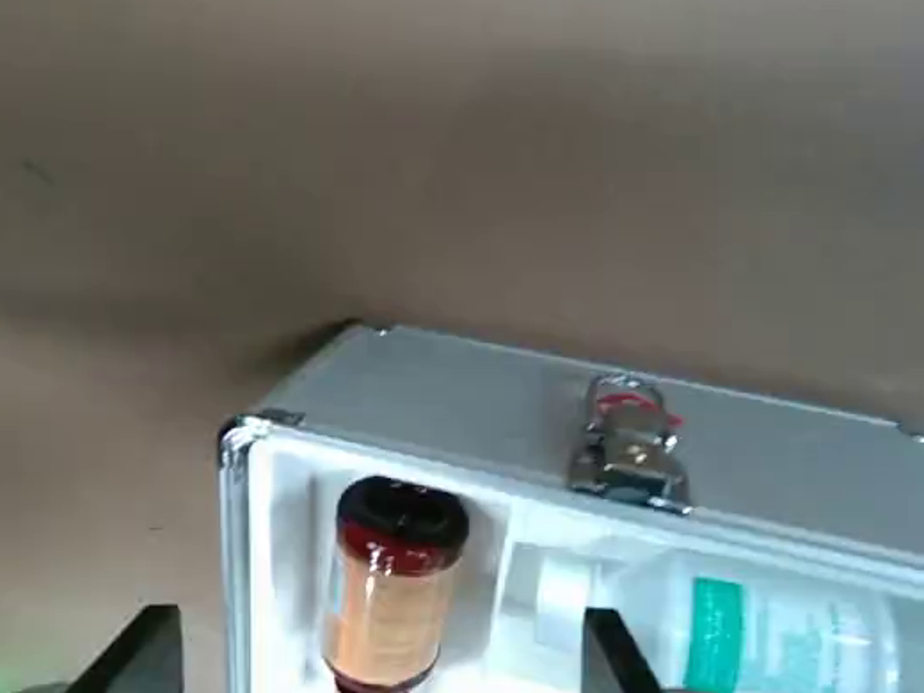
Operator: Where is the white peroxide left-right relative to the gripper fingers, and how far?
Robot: Right by 10.5 cm.
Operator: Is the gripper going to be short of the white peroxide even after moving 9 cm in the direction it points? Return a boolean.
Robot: False
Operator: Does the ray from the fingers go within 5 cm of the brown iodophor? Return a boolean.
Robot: True
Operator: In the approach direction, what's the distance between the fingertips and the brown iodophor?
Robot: 6.2 cm.
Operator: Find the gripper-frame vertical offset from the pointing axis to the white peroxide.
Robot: Down by 2.4 cm.
